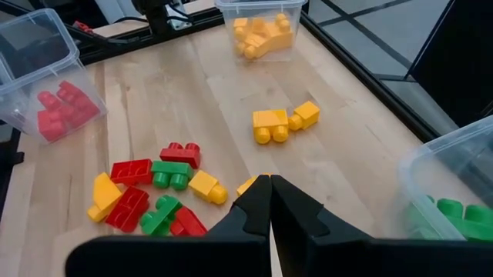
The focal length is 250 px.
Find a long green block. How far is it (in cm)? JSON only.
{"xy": [173, 172], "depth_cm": 40.7}
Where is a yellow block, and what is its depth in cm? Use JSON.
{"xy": [305, 116], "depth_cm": 44.9}
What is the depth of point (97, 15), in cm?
240.0
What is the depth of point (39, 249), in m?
0.383
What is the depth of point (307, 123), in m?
0.461
